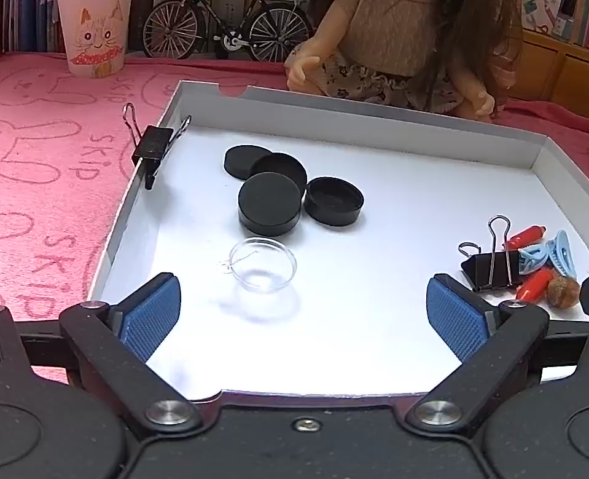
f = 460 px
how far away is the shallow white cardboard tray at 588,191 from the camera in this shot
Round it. Estimated at 29 centimeters.
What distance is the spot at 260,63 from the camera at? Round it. The spot at 260,63 sits about 42 centimeters away.
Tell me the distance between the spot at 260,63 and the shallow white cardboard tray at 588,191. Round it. My estimate is 31 centimeters.
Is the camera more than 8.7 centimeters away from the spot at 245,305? Yes.
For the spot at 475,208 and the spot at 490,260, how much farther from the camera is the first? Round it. Just about 6 centimeters.
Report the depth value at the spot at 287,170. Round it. I'd estimate 25 centimeters.
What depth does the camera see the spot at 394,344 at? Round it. 20 centimeters or so.
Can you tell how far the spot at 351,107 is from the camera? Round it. I'd say 31 centimeters.
